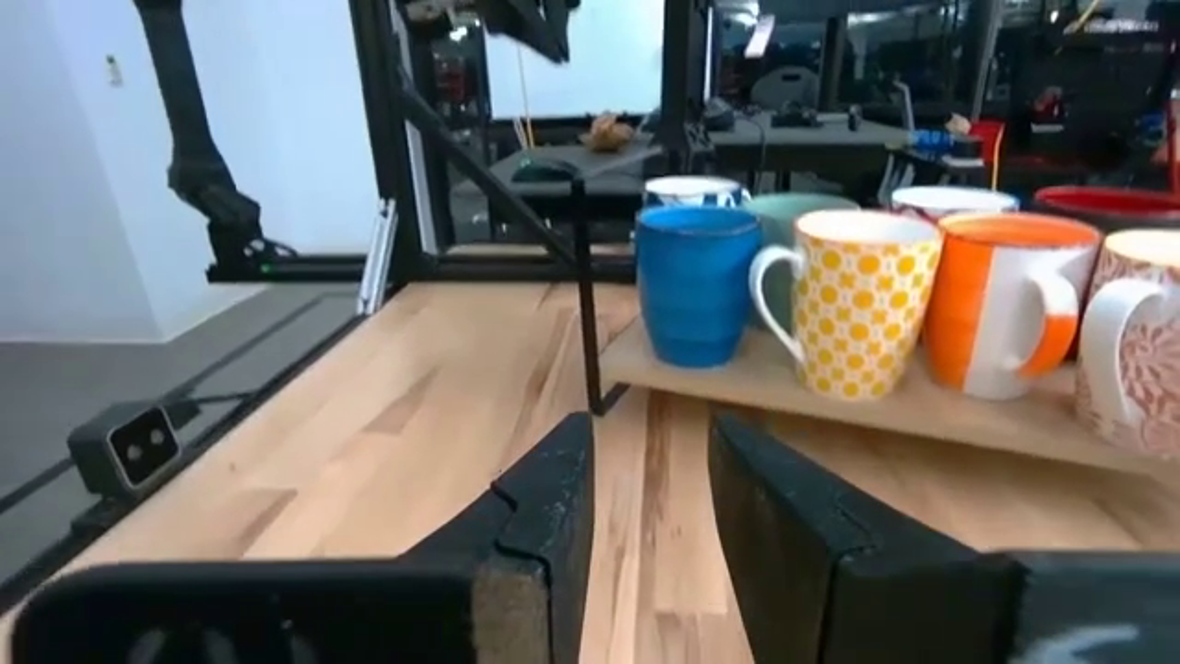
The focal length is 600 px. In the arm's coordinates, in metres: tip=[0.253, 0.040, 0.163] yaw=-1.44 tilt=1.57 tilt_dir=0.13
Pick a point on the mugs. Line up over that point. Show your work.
Mugs: at (697, 292)
Spot straight below the gripper: below the picture
Offset right in the picture ~ 0.051 m
Offset up in the picture ~ 0.284 m
Picture right, in the arm's axes = (cos(yaw), sin(yaw)) = (cos(-1.44), sin(-1.44)) = (0.130, -0.991)
Picture up, in the arm's axes = (-sin(yaw), cos(yaw)) = (0.991, 0.130)
Move = offset right * picture right + offset up * picture up = 0.051 * (0.130, -0.991) + 0.284 * (0.991, 0.130) = (0.288, -0.014) m
Goal = tip + move = (0.253, 0.040) + (0.288, -0.014) = (0.541, 0.026) m
Length of the move = sqrt(0.288**2 + (-0.014)**2) = 0.288 m
Lined up to begin with (within 0.02 m)? 0.288 >= 0.02, so no
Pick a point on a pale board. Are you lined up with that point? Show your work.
Pale board: at (867, 410)
Spot straight below the gripper: below the picture
Offset right in the picture ~ 0.153 m
Offset up in the picture ~ 0.236 m
Picture right, in the arm's axes = (cos(yaw), sin(yaw)) = (cos(-1.44), sin(-1.44)) = (0.130, -0.991)
Picture up, in the arm's axes = (-sin(yaw), cos(yaw)) = (0.991, 0.130)
Move = offset right * picture right + offset up * picture up = 0.153 * (0.130, -0.991) + 0.236 * (0.991, 0.130) = (0.254, -0.121) m
Goal = tip + move = (0.253, 0.040) + (0.254, -0.121) = (0.507, -0.081) m
Length of the move = sqrt(0.254**2 + (-0.121)**2) = 0.281 m
Lined up (within 0.02 m)? 0.281 >= 0.02, so no
